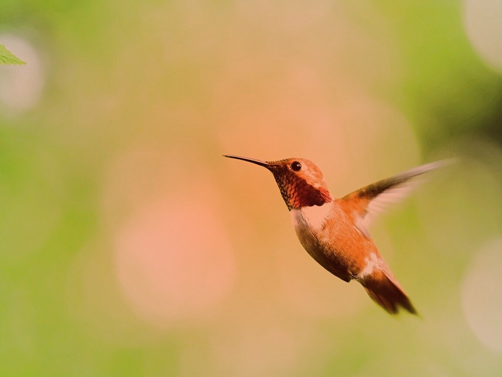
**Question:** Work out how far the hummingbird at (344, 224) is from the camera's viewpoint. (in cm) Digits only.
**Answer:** 15.2

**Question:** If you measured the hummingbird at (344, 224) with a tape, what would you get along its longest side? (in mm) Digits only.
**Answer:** 81

